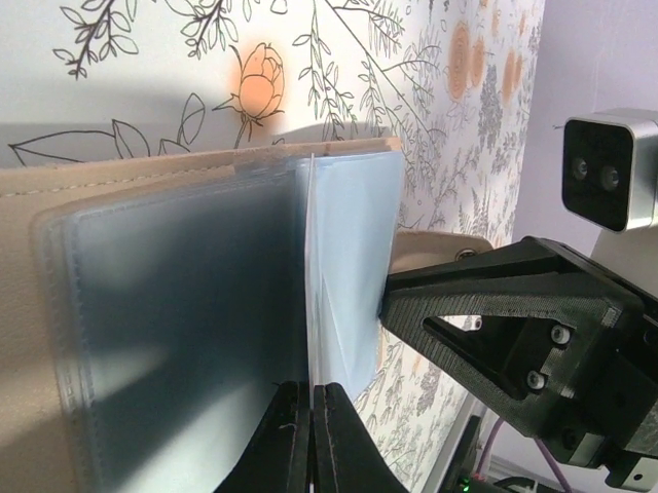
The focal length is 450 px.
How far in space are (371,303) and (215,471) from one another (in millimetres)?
86

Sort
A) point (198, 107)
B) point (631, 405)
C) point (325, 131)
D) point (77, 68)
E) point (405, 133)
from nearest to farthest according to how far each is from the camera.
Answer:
point (77, 68), point (198, 107), point (325, 131), point (631, 405), point (405, 133)

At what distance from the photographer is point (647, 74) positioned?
0.501m

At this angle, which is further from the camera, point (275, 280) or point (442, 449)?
point (442, 449)

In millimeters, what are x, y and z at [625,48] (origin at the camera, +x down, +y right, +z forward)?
(-217, 325, 502)

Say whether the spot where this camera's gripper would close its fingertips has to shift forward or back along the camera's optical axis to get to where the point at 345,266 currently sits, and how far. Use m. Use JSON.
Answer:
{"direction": "forward", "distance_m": 0.055}

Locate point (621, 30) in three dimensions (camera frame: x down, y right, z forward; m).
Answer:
(-0.237, 0.319, 0.500)

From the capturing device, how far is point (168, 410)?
3.49 inches

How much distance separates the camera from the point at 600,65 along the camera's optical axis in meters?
0.517

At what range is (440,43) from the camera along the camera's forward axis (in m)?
0.213

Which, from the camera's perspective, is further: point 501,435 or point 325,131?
point 501,435

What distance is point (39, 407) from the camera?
6.4cm

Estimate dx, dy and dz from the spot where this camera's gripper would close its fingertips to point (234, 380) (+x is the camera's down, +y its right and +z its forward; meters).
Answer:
(-0.001, -0.020, 0.013)

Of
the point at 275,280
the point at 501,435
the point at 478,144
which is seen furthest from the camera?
the point at 501,435

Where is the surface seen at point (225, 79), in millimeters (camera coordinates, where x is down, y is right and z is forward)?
(-37, -23, 97)

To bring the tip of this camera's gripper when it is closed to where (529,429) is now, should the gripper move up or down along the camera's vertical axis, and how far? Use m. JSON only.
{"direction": "down", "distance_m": 0.038}

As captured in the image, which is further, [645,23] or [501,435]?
[501,435]

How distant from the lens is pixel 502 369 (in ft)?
0.608

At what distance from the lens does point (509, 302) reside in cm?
16.6

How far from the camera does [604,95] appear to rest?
0.525m

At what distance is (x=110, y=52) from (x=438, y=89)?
0.593 feet

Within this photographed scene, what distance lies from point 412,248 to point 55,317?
16.1 cm

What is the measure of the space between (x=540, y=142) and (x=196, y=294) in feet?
1.902

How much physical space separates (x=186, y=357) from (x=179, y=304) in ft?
0.042

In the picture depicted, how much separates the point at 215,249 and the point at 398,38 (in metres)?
0.124

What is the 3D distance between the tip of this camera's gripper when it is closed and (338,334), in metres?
0.061

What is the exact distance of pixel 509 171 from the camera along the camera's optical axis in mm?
446
